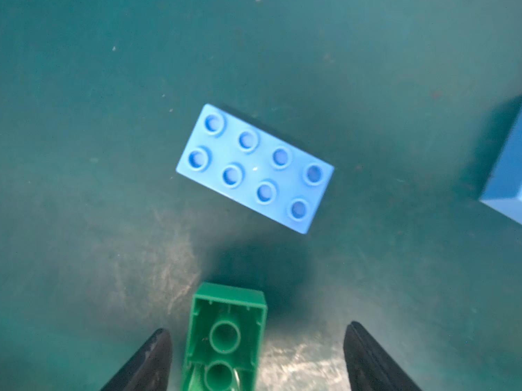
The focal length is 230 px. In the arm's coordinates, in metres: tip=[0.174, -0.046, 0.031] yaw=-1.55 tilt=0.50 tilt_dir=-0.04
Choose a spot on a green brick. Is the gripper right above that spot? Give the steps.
Green brick: pixel (228, 310)
Spot straight below the gripper: (249, 323)
Offset right in the picture ≈ -0.009 m
Offset up in the picture ≈ 0.005 m
Picture right, in the arm's axes = (cos(yaw), sin(yaw)) = (cos(-1.55), sin(-1.55)) = (0.021, -1.000)
Picture up, in the arm's axes = (-sin(yaw), cos(yaw)) = (1.000, 0.021)
Move = offset right × picture right + offset up × picture up = -0.009 × (0.021, -1.000) + 0.005 × (1.000, 0.021) = (0.005, 0.009) m
Goal = tip + move = (0.174, -0.046) + (0.005, 0.009) = (0.179, -0.037) m
Distance to move = √(0.005² + 0.009²) = 0.010 m
Lined up (within 0.02 m)? 0.010 < 0.02, so yes
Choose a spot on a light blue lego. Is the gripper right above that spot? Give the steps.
Light blue lego: pixel (245, 164)
Spot straight below the gripper: (249, 323)
Offset right in the picture ≈ -0.002 m
Offset up in the picture ≈ 0.067 m
Picture right, in the arm's axes = (cos(yaw), sin(yaw)) = (cos(-1.55), sin(-1.55)) = (0.021, -1.000)
Picture up, in the arm's axes = (-sin(yaw), cos(yaw)) = (1.000, 0.021)
Move = offset right × picture right + offset up × picture up = -0.002 × (0.021, -1.000) + 0.067 × (1.000, 0.021) = (0.067, 0.003) m
Goal = tip + move = (0.174, -0.046) + (0.067, 0.003) = (0.241, -0.043) m
Distance to move = √(0.067² + 0.003²) = 0.067 m
Lined up (within 0.02 m)? 0.067 ≥ 0.02, so no
